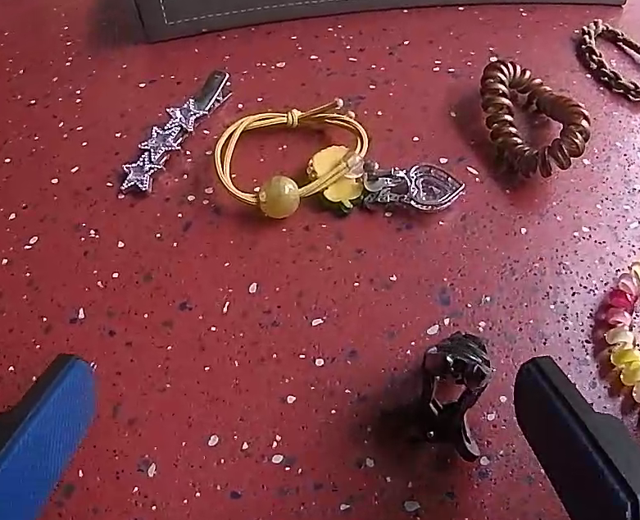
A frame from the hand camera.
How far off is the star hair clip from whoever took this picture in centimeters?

roughly 17.7 cm

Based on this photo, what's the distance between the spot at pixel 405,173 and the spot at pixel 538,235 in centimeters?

roughly 5.1 cm

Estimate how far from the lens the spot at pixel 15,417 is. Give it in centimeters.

roughly 8.2 cm

